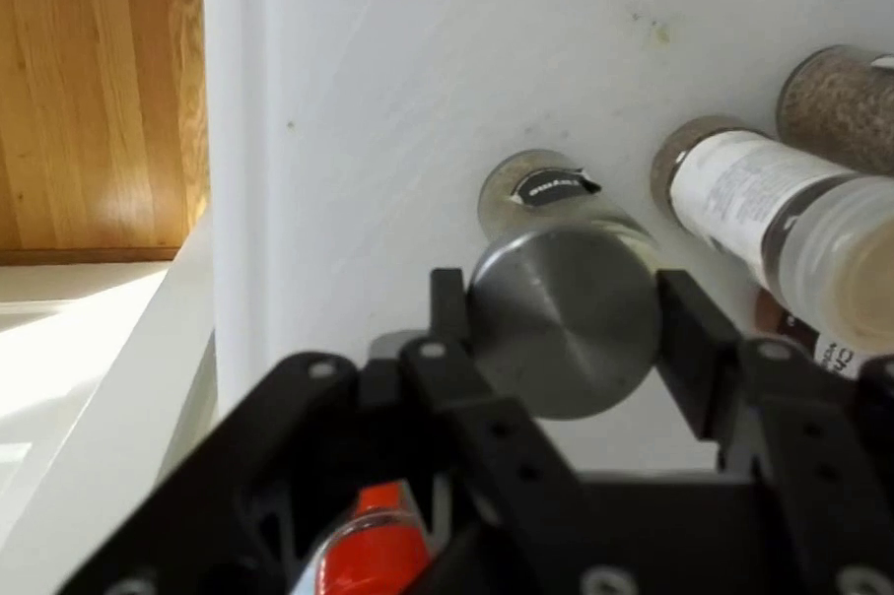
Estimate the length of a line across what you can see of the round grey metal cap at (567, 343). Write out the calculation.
Actual span ≈ 4.3 cm
Edges: (556, 223), (574, 418)
Apparent span = √((574 - 556)² + (418 - 223)²) = 196 px
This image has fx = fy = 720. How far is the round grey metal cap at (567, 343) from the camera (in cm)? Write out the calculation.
Depth = focal length · actual span / apparent span = 720 · 4.3 / 196 = 15.8 cm
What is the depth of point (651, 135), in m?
0.273
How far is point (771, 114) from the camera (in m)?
0.276
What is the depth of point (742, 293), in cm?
30.2
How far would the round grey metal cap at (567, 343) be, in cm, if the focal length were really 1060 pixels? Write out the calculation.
Depth = focal length · actual span / apparent span = 1060 · 4.3 / 196 = 23.3 cm
